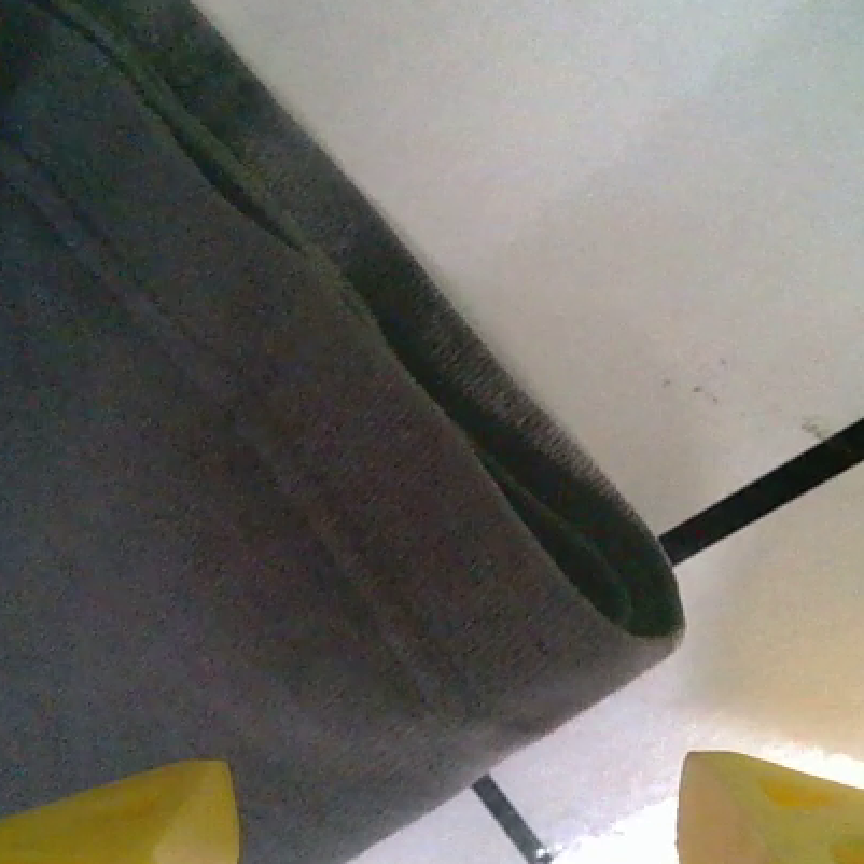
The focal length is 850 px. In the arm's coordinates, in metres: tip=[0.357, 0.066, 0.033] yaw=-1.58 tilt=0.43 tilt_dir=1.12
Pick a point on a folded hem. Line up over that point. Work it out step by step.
Folded hem: at (337, 432)
Where the gripper would land: (507, 720)
Error right in the image ≈ -0.021 m
Error up in the image ≈ 0.037 m
Image right, in the arm's axes = (cos(yaw), sin(yaw)) = (cos(-1.58), sin(-1.58)) = (-0.009, -1.000)
Image up, in the arm's axes = (-sin(yaw), cos(yaw)) = (1.000, -0.009)
Move = error right × image right + error up × image up = -0.021 × (-0.009, -1.000) + 0.037 × (1.000, -0.009) = (0.037, 0.021) m
New position = tip + move = (0.357, 0.066) + (0.037, 0.021) = (0.394, 0.087) m
Length of the move = √(0.037² + 0.021²) = 0.043 m
Lined up before moving (within 0.02 m)? 0.043 ≥ 0.02, so no
